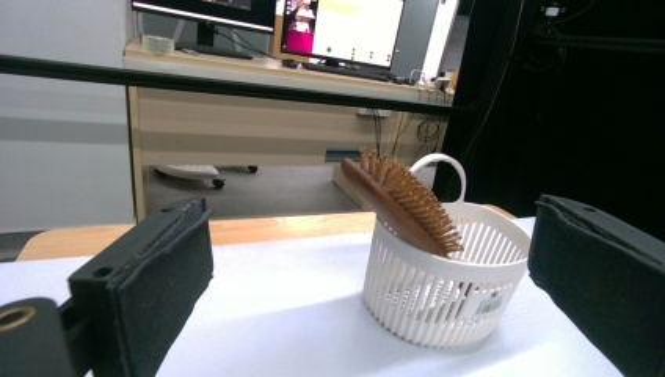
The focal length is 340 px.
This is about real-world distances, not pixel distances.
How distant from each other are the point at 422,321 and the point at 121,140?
1.279 metres

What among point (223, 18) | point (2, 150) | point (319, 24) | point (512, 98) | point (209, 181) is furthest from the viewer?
point (209, 181)

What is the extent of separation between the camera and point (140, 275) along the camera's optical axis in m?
0.061

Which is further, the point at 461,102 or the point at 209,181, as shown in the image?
the point at 209,181

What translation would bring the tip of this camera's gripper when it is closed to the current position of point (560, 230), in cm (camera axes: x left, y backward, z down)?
(-4.6, 3.1, 0.3)

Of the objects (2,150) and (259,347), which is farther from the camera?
(2,150)

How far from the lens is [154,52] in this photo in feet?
3.838

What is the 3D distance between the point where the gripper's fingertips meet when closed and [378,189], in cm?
13.3

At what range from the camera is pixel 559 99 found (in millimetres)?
1366

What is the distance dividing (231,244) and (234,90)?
2.294 ft

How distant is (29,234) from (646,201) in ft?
7.119

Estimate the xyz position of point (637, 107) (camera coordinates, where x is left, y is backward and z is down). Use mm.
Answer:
(-1012, -1124, -269)

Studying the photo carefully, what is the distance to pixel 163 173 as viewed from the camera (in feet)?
6.459

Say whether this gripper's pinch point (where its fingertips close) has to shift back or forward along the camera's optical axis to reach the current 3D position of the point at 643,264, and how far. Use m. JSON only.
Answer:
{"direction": "back", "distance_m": 0.050}

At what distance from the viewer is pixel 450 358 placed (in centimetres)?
31.0

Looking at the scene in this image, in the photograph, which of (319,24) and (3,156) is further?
(319,24)

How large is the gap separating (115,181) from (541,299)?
1384 mm

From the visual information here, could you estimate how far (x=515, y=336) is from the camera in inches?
13.77

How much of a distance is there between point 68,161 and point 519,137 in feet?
5.858

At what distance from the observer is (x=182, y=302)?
3.01 inches

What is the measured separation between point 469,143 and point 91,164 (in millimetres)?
1486

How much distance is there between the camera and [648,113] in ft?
3.607

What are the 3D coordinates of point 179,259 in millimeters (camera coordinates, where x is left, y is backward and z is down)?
(34, -75, 16)

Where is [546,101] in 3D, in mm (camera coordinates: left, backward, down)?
(-891, -1411, -364)

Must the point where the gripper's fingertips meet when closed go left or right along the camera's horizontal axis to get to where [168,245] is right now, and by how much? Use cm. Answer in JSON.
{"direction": "left", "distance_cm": 4.4}

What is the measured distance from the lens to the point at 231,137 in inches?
55.60

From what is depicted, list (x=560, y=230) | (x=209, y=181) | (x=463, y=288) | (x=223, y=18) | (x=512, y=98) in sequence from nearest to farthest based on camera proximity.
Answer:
1. (x=560, y=230)
2. (x=463, y=288)
3. (x=512, y=98)
4. (x=223, y=18)
5. (x=209, y=181)
